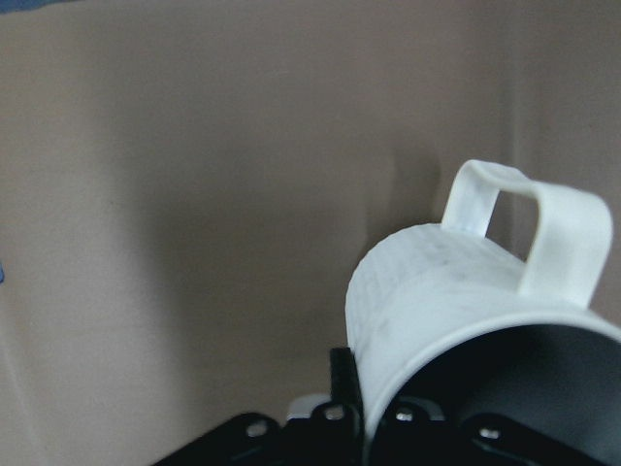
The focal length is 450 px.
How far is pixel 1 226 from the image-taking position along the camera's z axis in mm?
189

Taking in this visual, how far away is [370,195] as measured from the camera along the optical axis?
18.5 cm

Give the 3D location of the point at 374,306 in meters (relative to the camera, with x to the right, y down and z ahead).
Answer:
(0.020, 0.025, 0.149)

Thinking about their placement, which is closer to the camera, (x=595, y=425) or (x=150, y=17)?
(x=595, y=425)

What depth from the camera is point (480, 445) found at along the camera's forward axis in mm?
104

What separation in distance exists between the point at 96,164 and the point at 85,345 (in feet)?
0.266

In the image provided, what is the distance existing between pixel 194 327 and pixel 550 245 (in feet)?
0.477

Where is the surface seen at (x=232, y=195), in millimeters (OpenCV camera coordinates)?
(-34, -15, 185)

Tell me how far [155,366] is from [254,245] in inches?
2.87

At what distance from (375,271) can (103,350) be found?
0.128 m

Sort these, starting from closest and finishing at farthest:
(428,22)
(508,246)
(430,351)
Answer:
(430,351) < (428,22) < (508,246)

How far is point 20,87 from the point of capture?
0.177 m

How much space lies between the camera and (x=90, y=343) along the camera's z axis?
200mm

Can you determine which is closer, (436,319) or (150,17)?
(436,319)

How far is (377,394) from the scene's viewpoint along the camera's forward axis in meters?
0.115

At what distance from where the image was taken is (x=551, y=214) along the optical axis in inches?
4.72

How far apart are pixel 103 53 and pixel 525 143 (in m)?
0.170

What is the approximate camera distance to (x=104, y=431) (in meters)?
0.210

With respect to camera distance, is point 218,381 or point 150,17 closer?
point 150,17

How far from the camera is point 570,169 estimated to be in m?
0.182

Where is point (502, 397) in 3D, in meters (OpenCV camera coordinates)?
(0.068, 0.060, 0.162)

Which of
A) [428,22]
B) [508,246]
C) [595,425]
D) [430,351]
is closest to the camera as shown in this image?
[430,351]

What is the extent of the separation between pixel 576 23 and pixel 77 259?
0.730 feet
